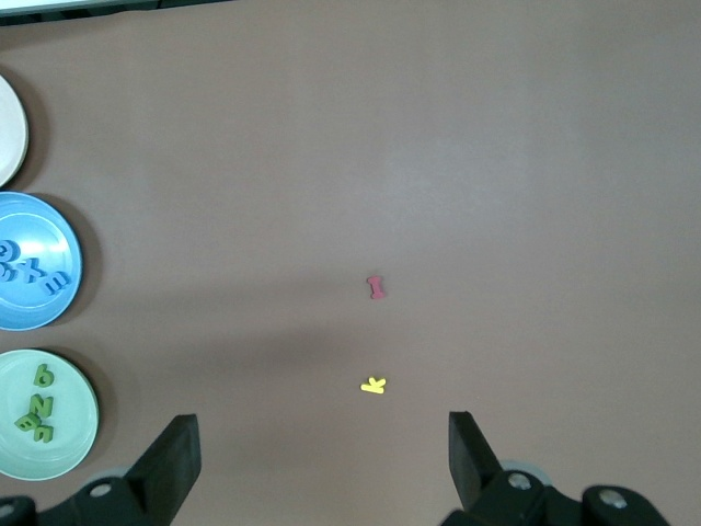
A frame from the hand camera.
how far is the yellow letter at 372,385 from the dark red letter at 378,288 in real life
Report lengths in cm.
14.3 centimetres
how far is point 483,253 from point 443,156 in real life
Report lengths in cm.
14.9 centimetres
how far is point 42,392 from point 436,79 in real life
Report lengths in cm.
73.0 centimetres
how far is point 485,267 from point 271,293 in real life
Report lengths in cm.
31.0 centimetres
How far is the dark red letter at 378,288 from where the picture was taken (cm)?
60.7 centimetres
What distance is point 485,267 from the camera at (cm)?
60.3 centimetres
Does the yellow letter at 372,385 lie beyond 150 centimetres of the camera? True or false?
false
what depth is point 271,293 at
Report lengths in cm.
61.5 centimetres
